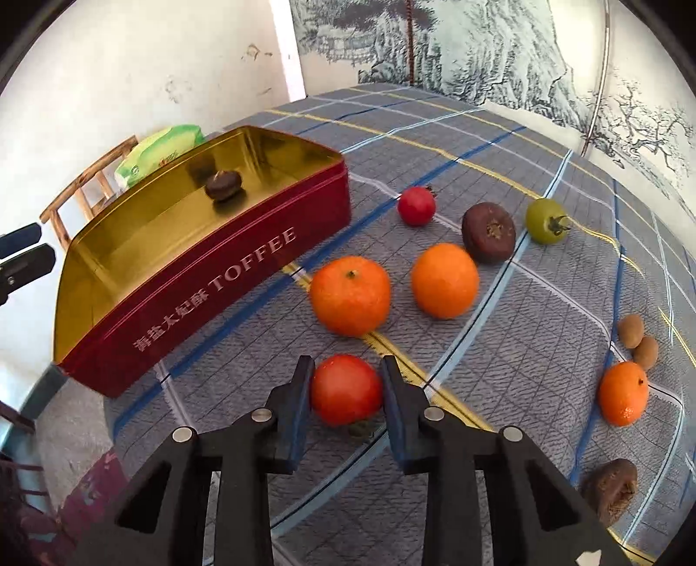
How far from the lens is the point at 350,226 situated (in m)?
0.191

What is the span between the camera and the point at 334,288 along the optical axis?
4.74 inches

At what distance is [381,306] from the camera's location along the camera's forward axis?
122 millimetres

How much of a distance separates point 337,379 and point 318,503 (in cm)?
6.1

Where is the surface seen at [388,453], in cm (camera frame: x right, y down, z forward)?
(1.9, 7.1, 10.5)

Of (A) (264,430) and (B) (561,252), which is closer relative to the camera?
(A) (264,430)

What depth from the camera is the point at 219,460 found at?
0.202ft

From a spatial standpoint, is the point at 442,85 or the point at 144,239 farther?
the point at 442,85

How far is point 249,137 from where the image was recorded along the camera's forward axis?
0.241 m

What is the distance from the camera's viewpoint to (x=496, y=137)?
0.988 ft

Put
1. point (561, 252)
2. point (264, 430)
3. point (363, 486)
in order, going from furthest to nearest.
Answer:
point (561, 252)
point (363, 486)
point (264, 430)

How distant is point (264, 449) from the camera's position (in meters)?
0.067

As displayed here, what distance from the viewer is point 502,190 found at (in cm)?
21.4

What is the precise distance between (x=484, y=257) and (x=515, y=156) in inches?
9.42

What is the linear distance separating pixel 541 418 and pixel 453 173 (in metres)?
0.227

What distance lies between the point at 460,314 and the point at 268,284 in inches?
4.58

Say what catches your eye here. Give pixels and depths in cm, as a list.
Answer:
- small red tomato (416,206): 17.2 cm
- brown fruit (488,233): 14.8 cm
- green tomato (546,220): 15.1 cm

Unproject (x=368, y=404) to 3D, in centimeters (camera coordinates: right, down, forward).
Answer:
(0.9, 4.2, 9.9)
